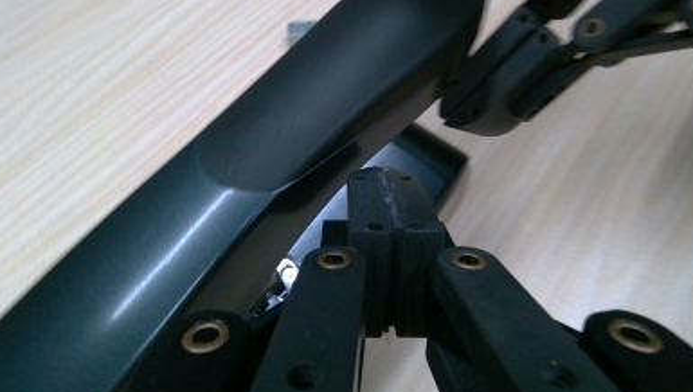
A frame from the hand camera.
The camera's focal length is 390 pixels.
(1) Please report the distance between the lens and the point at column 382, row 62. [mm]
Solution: The camera is 96mm from the point at column 382, row 62.
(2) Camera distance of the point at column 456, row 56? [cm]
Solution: It's roughly 11.2cm from the lens.
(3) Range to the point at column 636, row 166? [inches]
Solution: I'd say 7.3in.
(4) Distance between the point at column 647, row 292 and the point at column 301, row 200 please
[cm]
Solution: Just about 15.2cm.
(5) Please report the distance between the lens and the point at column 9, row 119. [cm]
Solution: Close to 22.7cm.
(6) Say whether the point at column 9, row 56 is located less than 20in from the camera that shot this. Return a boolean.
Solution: true
